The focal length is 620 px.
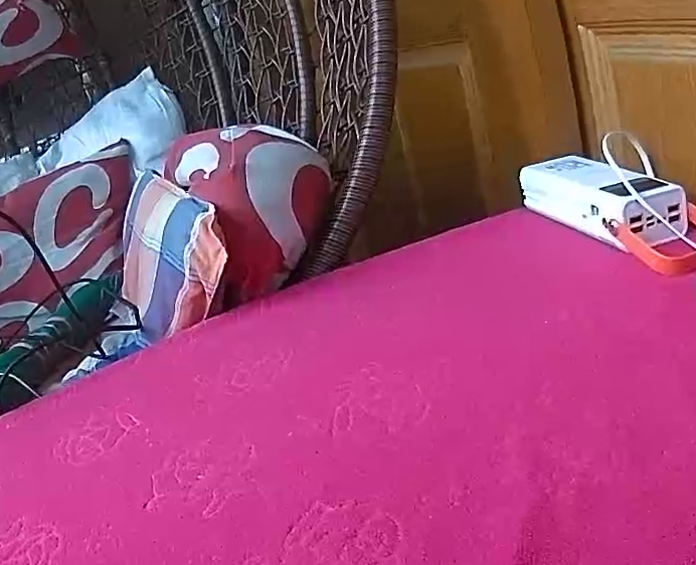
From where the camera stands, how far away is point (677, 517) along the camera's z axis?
7.96 inches

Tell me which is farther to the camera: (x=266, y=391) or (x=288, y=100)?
(x=288, y=100)

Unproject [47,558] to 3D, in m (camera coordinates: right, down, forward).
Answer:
(-0.155, 0.134, 0.267)

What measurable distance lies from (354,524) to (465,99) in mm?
550

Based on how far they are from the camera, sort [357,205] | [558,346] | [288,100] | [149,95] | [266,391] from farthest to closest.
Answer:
[149,95] → [288,100] → [357,205] → [266,391] → [558,346]

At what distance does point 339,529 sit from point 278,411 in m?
0.107

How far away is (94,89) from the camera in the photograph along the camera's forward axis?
0.985 metres

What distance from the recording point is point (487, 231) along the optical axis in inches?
20.60

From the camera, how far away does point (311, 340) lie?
0.412m

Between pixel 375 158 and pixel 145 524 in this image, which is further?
pixel 375 158

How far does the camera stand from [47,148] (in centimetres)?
98.1

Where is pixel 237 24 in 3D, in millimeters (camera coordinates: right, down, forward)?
(-149, -390, 853)

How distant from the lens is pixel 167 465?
31.9 cm

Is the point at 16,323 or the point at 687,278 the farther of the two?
the point at 16,323

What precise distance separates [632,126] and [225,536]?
0.470 meters

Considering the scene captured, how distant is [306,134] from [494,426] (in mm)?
505

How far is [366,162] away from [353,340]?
19.9cm

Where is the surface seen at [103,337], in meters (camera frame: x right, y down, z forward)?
(-0.269, 0.052, 0.648)

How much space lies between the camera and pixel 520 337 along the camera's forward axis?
35.1cm

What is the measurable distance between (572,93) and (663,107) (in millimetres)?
111

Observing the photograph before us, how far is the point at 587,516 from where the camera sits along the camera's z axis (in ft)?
0.707

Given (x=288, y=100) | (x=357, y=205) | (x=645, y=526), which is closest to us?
(x=645, y=526)

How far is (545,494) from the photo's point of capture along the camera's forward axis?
23.2 centimetres
